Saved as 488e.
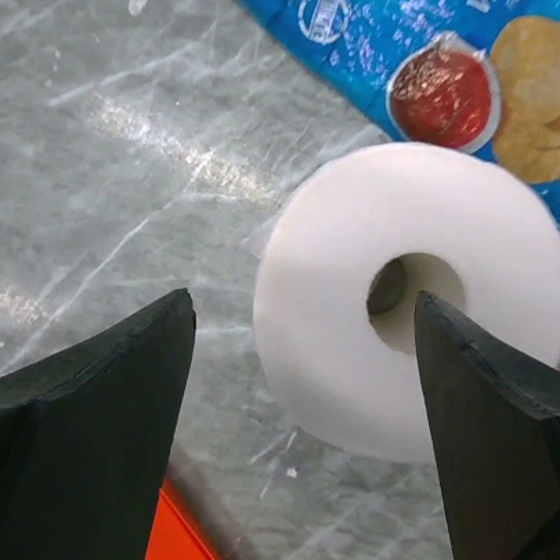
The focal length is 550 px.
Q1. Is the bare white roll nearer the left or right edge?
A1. Right

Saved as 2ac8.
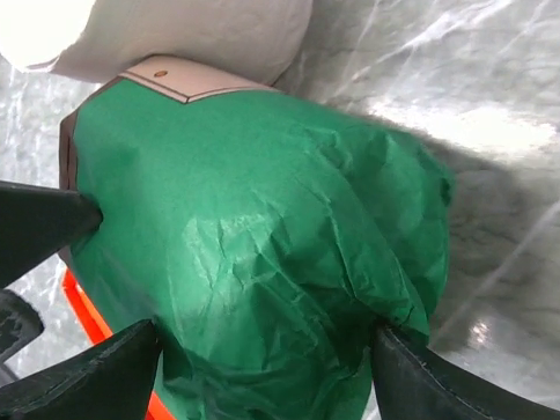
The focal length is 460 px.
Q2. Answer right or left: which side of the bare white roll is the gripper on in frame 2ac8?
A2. Right

